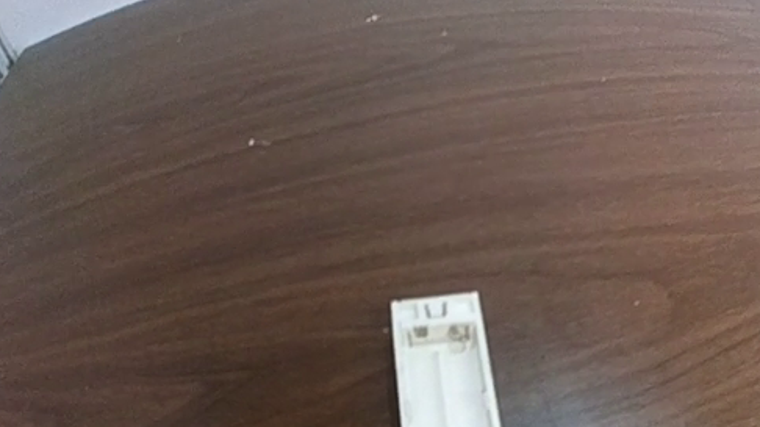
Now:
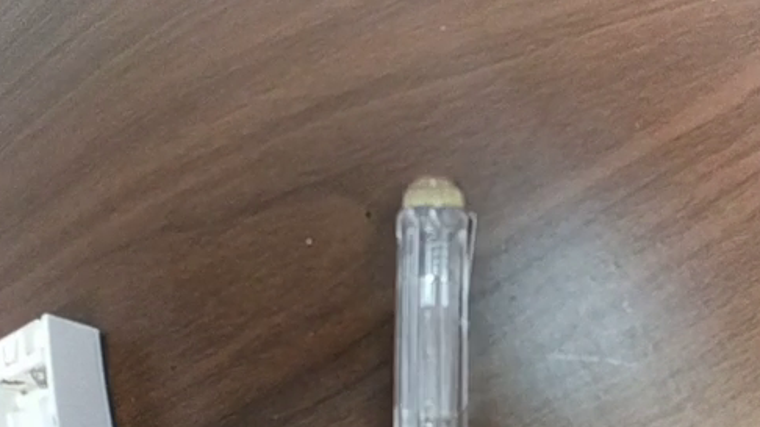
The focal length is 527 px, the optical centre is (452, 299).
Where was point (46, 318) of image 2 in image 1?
[475, 293]
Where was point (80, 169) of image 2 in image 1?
[440, 212]
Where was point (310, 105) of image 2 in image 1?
[627, 227]
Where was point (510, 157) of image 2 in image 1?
[738, 283]
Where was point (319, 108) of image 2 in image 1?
[633, 231]
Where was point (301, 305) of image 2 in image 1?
[634, 336]
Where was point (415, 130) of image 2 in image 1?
[690, 258]
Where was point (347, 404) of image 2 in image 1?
[663, 392]
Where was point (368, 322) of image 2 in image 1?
[673, 352]
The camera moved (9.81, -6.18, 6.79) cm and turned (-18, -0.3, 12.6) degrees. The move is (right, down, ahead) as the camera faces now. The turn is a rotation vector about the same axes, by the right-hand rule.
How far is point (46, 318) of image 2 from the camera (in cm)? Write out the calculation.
Same point in image 1: (475, 293)
Lens distortion: too large to triangulate
Depth ≈ 10.0 cm
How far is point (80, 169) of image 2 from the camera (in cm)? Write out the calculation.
Same point in image 1: (440, 212)
Lens distortion: too large to triangulate
Depth ≈ 13.5 cm
